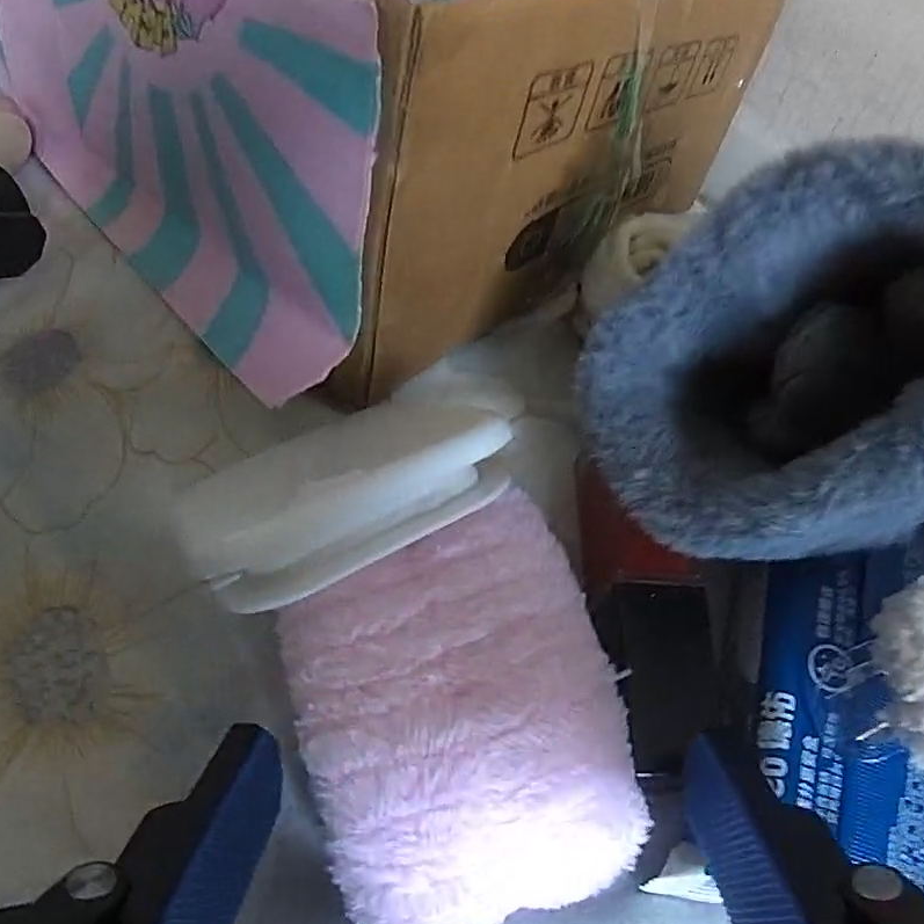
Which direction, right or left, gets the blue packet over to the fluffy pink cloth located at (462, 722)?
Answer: left
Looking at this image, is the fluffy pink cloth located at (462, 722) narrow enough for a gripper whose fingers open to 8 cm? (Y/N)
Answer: Y.
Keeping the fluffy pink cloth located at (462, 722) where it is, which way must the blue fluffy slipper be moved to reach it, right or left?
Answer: left
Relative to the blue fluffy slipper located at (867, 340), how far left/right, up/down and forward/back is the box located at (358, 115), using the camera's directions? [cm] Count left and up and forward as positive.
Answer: (+9.2, +3.2, -1.5)
